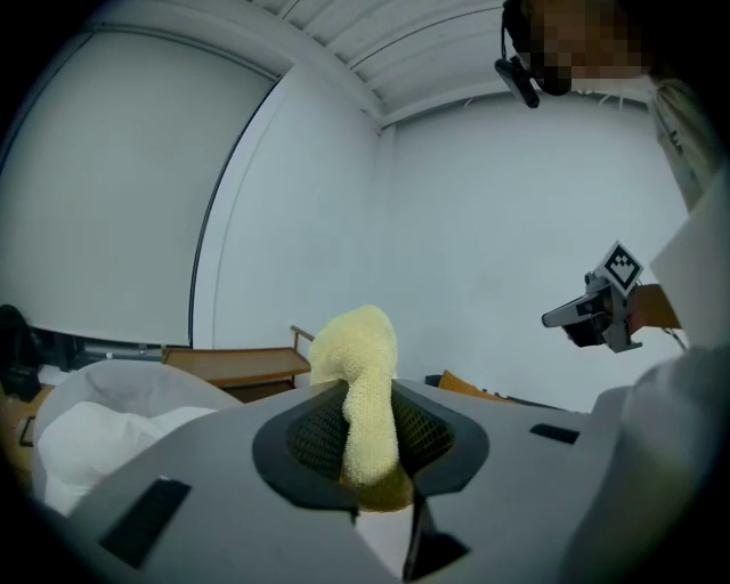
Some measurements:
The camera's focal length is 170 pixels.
Question: If I'm looking through this camera, how far away is the spot at pixel x=465, y=326? No need to be exact. Reply in plain English.
Answer: 881 millimeters.

Question: Can you estimate how far the spot at pixel x=486, y=226 is from the spot at pixel x=465, y=326? No need to be exact. Reply in plain English.
Answer: Looks like 602 millimeters.

Question: Could you estimate how far the spot at pixel x=374, y=388 is from the camera? No need to be exact. Reply in plain English.
Answer: 83 millimeters from the camera.

Question: How long would a straight line from the spot at pixel x=349, y=350 to the spot at pixel x=305, y=327 be? No need to be exact. Reply in plain English.
Answer: My estimate is 1081 millimeters.

